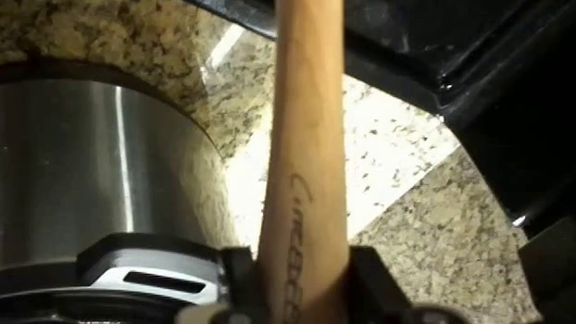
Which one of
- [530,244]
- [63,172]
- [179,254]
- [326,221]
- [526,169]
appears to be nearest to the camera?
[326,221]

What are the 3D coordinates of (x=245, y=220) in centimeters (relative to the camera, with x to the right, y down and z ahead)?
(-3.7, 5.2, 59.6)

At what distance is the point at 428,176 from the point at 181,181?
0.278 meters

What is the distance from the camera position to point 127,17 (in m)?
0.423

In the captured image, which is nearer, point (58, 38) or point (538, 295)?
point (538, 295)

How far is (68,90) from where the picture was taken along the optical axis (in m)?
0.388

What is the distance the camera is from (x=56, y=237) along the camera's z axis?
0.315 meters

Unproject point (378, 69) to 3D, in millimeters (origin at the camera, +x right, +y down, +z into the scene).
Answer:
(51, -53, 422)

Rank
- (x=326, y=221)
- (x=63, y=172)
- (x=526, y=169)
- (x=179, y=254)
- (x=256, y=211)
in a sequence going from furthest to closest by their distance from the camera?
1. (x=256, y=211)
2. (x=526, y=169)
3. (x=63, y=172)
4. (x=179, y=254)
5. (x=326, y=221)

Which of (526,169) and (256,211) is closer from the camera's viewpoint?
(526,169)

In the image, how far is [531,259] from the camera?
385 mm

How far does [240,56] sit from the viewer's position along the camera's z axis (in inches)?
18.44

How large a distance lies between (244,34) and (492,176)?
178mm

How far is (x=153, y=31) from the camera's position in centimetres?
43.6

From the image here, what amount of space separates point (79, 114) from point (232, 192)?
0.208 m

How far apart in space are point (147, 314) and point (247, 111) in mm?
221

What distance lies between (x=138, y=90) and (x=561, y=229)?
25.2 centimetres

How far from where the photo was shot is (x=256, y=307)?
134mm

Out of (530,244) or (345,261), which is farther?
(530,244)

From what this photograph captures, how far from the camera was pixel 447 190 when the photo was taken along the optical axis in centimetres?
58.3

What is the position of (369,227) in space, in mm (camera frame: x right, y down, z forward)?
(73, 60, 637)

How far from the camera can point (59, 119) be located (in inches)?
14.58

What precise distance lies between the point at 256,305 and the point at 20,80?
30.3 cm
